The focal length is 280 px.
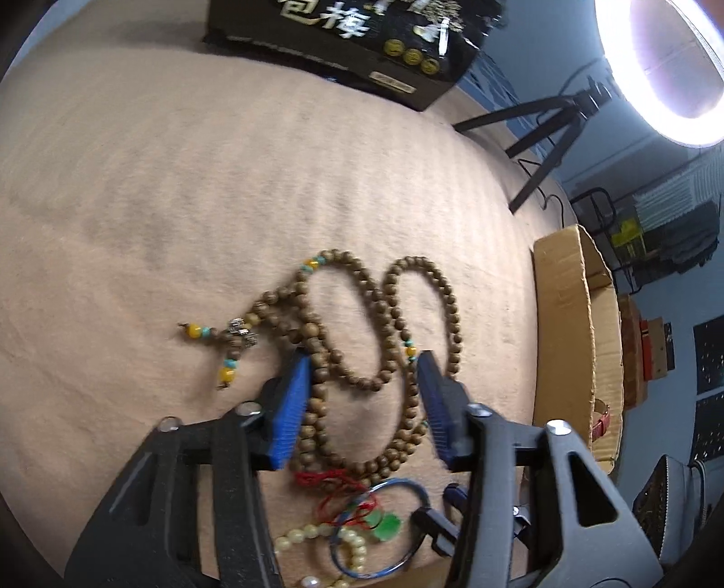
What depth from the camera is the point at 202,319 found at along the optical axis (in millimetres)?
105

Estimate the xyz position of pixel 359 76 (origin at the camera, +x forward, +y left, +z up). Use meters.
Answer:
(0.201, 0.003, 0.189)

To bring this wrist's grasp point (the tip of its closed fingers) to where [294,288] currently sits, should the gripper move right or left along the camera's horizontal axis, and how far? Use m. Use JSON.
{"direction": "left", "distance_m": 0.031}

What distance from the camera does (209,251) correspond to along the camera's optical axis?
0.376ft

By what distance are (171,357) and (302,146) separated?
14.2 centimetres

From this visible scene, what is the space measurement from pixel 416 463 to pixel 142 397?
0.143m

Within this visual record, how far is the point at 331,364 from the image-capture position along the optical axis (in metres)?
0.127

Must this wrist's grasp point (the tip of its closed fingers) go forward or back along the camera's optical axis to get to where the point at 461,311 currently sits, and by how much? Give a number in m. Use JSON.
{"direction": "forward", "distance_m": 0.053}

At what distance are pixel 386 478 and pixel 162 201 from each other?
18.2cm

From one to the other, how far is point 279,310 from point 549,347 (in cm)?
23.4

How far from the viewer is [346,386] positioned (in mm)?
128

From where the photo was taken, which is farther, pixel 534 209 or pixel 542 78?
pixel 542 78

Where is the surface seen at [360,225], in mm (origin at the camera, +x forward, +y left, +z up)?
(162, 1, 35)

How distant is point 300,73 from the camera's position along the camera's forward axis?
0.598ft

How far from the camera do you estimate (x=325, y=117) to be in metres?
0.178

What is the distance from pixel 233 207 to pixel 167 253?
0.041 m

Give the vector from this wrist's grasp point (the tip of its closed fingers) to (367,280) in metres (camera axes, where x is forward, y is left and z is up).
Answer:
(0.019, -0.003, 0.038)

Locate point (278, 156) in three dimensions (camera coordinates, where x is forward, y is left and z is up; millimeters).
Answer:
(148, 50, 76)

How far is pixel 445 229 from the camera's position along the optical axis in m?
0.202

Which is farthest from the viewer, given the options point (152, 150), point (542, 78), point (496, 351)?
point (542, 78)

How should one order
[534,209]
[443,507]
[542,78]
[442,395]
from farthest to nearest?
1. [542,78]
2. [534,209]
3. [443,507]
4. [442,395]

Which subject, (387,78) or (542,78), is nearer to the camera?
(387,78)

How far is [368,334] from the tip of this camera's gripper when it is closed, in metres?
0.016

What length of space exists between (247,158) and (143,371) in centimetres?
12.3

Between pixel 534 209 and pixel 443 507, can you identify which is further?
pixel 534 209

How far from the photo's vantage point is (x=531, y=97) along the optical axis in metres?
1.163

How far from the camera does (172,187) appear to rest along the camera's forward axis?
0.364 ft
